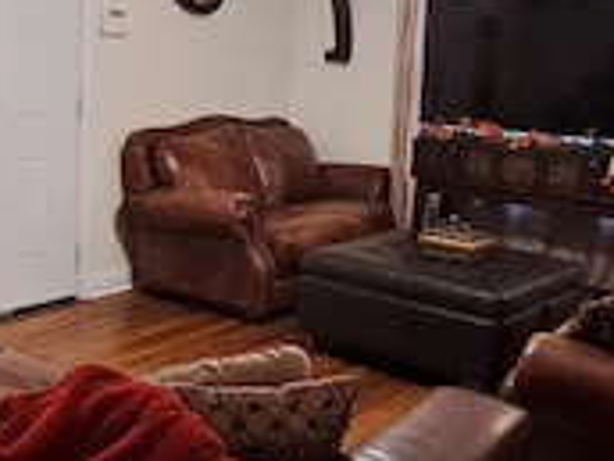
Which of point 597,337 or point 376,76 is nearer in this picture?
point 597,337

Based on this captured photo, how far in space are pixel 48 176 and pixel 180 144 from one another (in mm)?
753

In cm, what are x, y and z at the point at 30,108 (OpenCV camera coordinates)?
(-131, -57, 413)

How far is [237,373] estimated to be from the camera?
1.57 m

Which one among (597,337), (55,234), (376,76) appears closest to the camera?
(597,337)

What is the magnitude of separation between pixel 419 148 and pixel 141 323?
5.69 ft

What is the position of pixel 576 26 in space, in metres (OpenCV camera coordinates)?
(1.28, -1.00, 4.67)

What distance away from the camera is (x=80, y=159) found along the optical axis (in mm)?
4435

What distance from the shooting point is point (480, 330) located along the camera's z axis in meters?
3.46

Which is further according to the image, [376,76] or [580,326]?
[376,76]

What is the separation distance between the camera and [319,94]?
568 cm

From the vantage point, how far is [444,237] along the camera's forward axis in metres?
3.92

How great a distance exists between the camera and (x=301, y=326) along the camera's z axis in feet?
13.3

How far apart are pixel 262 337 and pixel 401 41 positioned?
2.06m

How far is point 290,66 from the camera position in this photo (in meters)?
5.74

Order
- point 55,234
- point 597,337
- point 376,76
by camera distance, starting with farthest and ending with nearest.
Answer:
point 376,76 > point 55,234 > point 597,337

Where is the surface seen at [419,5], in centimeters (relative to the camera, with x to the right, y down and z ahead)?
(59, -126, 519)

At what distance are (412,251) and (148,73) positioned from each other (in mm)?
1728

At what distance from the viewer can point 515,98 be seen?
4.83 m

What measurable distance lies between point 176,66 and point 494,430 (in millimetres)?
3566

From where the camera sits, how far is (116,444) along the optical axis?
1.17m

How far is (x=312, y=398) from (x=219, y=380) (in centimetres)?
16
